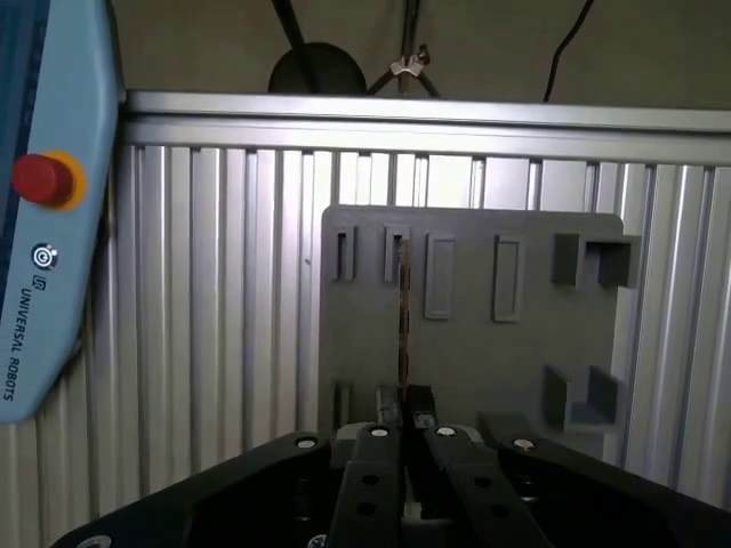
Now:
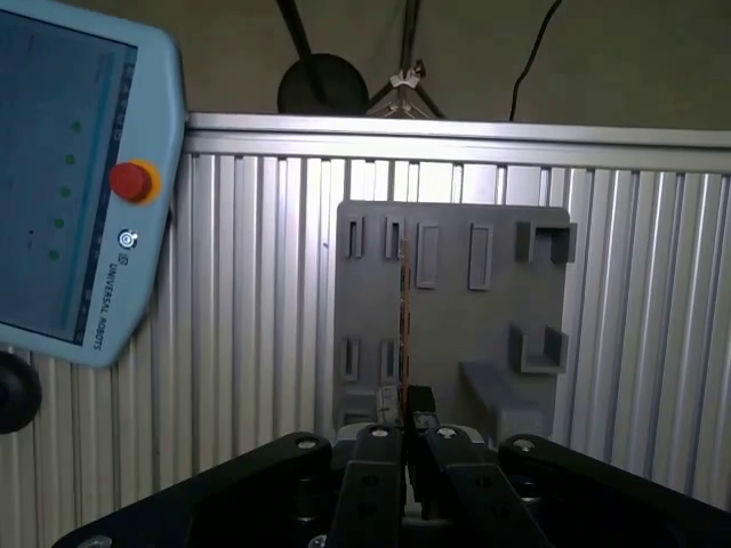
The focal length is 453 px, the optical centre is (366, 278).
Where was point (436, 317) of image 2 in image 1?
[450, 356]
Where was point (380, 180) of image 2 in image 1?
[378, 179]
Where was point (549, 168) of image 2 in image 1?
[597, 163]
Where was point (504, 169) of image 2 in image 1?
[538, 164]
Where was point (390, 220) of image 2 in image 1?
[390, 232]
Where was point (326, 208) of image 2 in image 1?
[308, 214]
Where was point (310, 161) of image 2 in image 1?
[287, 154]
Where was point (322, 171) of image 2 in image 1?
[303, 167]
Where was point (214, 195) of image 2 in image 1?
[164, 198]
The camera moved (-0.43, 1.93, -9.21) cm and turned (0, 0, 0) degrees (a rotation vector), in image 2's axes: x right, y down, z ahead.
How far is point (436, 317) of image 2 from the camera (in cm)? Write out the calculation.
In image 1: (450, 356)
Lens distortion: small
Corrected for the turn = (450, 356) rotated by (0, 0, 0) degrees = (450, 356)
Parallax in y = 356 − 317 = 39 px
Pixels from centre = 356 − 278 = 78 px
Depth = (focal length × move down − pixels from centre × move ahead) ÷ parallax = (453 × 1.93 − 78 × (-9.21)) ÷ 39 = (874.29 − (-718.38)) ÷ 39 = 1592.67 ÷ 39 = 40.8 cm
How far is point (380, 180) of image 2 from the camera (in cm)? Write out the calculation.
In image 1: (378, 179)
Lens distortion: small
Corrected for the turn = (378, 179) rotated by (0, 0, 0) degrees = (378, 179)
Parallax in x = 378 − 380 = -2 px, too small to triangulate
Depth by eye ≈ 40.7 cm
